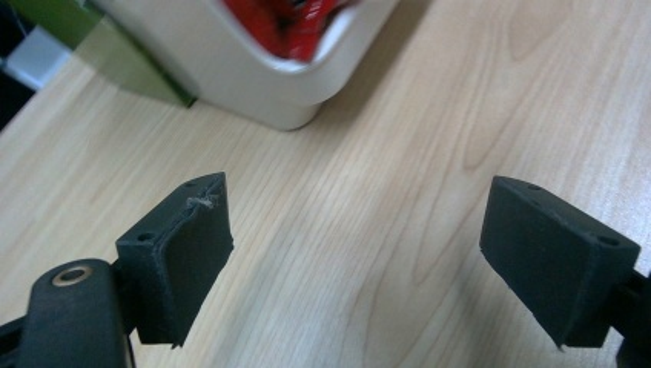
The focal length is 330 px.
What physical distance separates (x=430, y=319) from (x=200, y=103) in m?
0.201

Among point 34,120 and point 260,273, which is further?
point 34,120

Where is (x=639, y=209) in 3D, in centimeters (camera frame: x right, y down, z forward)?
(10.1, 0.8, 10.6)

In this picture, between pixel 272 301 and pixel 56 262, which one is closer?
pixel 272 301

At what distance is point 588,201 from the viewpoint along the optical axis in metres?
0.112

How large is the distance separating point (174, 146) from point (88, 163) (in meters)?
0.095

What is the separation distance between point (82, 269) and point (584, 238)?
0.318ft

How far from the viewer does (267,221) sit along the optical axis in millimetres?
162

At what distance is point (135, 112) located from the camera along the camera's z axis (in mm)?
267

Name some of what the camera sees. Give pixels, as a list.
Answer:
- white tray [269, 92]

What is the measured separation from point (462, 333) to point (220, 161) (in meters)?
0.152

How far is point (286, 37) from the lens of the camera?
112 mm

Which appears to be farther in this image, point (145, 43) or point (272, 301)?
point (145, 43)

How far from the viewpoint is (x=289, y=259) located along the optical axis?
148mm

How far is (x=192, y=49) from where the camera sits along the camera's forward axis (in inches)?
5.94

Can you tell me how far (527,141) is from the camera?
0.129 m

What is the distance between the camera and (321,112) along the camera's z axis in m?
0.181

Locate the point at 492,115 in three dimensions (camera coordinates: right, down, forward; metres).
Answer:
(0.071, -0.029, 0.140)
